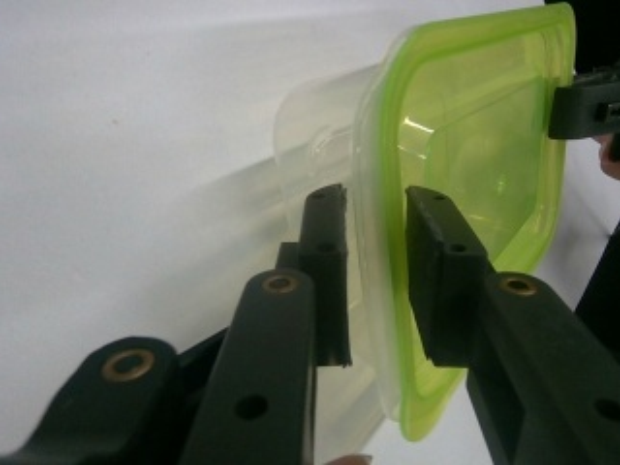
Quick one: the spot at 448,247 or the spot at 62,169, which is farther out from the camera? spot at 62,169
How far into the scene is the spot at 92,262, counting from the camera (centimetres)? 11.8
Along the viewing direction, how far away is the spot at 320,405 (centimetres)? 14.8
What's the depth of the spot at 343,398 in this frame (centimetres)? 15.4
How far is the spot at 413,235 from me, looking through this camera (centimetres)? 9.6
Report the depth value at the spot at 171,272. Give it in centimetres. 13.0
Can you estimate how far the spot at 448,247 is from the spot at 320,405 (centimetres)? 9.3
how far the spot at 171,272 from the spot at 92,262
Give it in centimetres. 2.1
